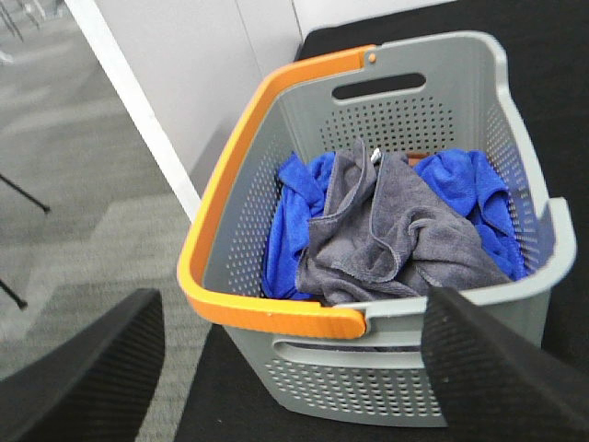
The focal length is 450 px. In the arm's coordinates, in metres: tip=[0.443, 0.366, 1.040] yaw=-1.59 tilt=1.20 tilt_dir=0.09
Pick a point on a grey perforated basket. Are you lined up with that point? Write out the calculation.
Grey perforated basket: at (386, 386)
Spot straight below the gripper: below the image
Offset right in the image ≈ 0.014 m
Offset up in the image ≈ 0.085 m
Image right, in the arm's axes = (cos(yaw), sin(yaw)) = (cos(-1.59), sin(-1.59)) = (-0.019, -1.000)
Image up, in the arm's axes = (-sin(yaw), cos(yaw)) = (1.000, -0.019)
Move = offset right · image right + offset up · image up = 0.014 · (-0.019, -1.000) + 0.085 · (1.000, -0.019) = (0.085, -0.016) m
Goal = tip + move = (0.443, 0.366) + (0.085, -0.016) = (0.528, 0.350) m
Length of the move = √(0.085² + (-0.016)²) = 0.086 m
Lined up (within 0.02 m)? 0.086 ≥ 0.02, so no
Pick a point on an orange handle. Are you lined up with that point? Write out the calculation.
Orange handle: at (230, 176)
Spot straight below the gripper: below the image
Offset right in the image ≈ -0.099 m
Offset up in the image ≈ 0.270 m
Image right, in the arm's axes = (cos(yaw), sin(yaw)) = (cos(-1.59), sin(-1.59)) = (-0.019, -1.000)
Image up, in the arm's axes = (-sin(yaw), cos(yaw)) = (1.000, -0.019)
Move = offset right · image right + offset up · image up = -0.099 · (-0.019, -1.000) + 0.270 · (1.000, -0.019) = (0.272, 0.094) m
Goal = tip + move = (0.443, 0.366) + (0.272, 0.094) = (0.715, 0.460) m
Length of the move = √(0.272² + 0.094²) = 0.288 m
Lined up (within 0.02 m)? 0.288 ≥ 0.02, so no
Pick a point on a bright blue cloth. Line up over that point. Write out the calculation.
Bright blue cloth: at (290, 216)
Spot straight below the gripper: below the image
Offset right in the image ≈ -0.062 m
Offset up in the image ≈ 0.290 m
Image right, in the arm's axes = (cos(yaw), sin(yaw)) = (cos(-1.59), sin(-1.59)) = (-0.019, -1.000)
Image up, in the arm's axes = (-sin(yaw), cos(yaw)) = (1.000, -0.019)
Move = offset right · image right + offset up · image up = -0.062 · (-0.019, -1.000) + 0.290 · (1.000, -0.019) = (0.291, 0.056) m
Goal = tip + move = (0.443, 0.366) + (0.291, 0.056) = (0.734, 0.422) m
Length of the move = √(0.291² + 0.056²) = 0.296 m
Lined up already (within 0.02 m)? 0.296 ≥ 0.02, so no
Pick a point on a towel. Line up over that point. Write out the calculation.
Towel: at (391, 236)
Spot straight below the gripper: below the image
Offset right in the image ≈ 0.039 m
Offset up in the image ≈ 0.206 m
Image right, in the arm's axes = (cos(yaw), sin(yaw)) = (cos(-1.59), sin(-1.59)) = (-0.019, -1.000)
Image up, in the arm's axes = (-sin(yaw), cos(yaw)) = (1.000, -0.019)
Move = offset right · image right + offset up · image up = 0.039 · (-0.019, -1.000) + 0.206 · (1.000, -0.019) = (0.205, -0.043) m
Goal = tip + move = (0.443, 0.366) + (0.205, -0.043) = (0.648, 0.323) m
Length of the move = √(0.205² + (-0.043)²) = 0.209 m
Lined up already (within 0.02 m)? 0.209 ≥ 0.02, so no
